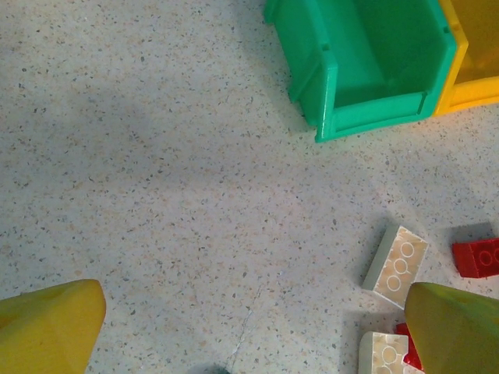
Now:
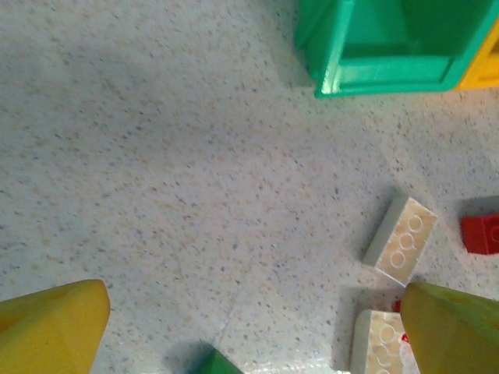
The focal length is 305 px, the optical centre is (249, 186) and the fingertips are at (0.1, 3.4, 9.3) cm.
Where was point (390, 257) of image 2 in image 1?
[387, 281]
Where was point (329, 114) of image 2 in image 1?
[324, 154]
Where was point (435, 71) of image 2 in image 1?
[412, 105]
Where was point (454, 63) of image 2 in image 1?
[426, 96]
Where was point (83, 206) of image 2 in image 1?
[110, 239]
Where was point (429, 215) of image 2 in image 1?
[419, 241]
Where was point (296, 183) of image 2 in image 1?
[298, 216]
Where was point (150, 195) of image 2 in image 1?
[169, 230]
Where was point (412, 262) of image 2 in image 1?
[407, 285]
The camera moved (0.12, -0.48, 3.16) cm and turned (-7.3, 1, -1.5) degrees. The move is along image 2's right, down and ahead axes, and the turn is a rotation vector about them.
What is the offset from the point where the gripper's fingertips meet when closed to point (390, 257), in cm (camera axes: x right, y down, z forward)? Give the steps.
Match in image 1: (387, 281)
Lens distortion: small
Without the rotation = (387, 281) rotated by (7.3, -1, 1.5) degrees = (375, 243)
Disparity in x = 375 - 390 = -15 px
Pixels from centre = 375 - 249 = 126 px
Depth = (focal length × move right - pixels from centre × move ahead) / disparity = (305 × 0.12 - 126 × 3.16) / (-15) = (36.6 - 398.16) / (-15) = -361.56 / (-15) = 24.1 cm
Right of the camera ≈ 11.3 cm
Down from the camera ≈ 5.6 cm
From the fingertips = (right, down, depth) - fingertips = (11.3, 5.6, 24.1) - (0.1, 3.4, 9.3) = (11.2, 2.2, 14.8) cm
If I closed now, would that point be between the fingertips? no
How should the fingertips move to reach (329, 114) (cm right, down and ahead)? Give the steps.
Match in image 1: (324, 154)
Lens distortion: small
Without the rotation = (324, 154) rotated by (7.3, -1, 1.5) degrees = (321, 116)
Disparity in x = 321 - 329 = -8 px, too small to triangulate
Depth ≈ 25.6 cm
Right of the camera = (x - centre x) × depth / focal length = (329 - 249) × 25.6 / 305 = 6.7 cm
Down from the camera = (y - centre y) × depth / focal length = (114 - 186) × 25.6 / 305 = -6.0 cm
From the fingertips = (right, down, depth) - fingertips = (6.7, -6.0, 25.6) - (0.1, 3.4, 9.3) = (6.6, -9.4, 16.3) cm
If I closed now, would that point be between the fingertips? no
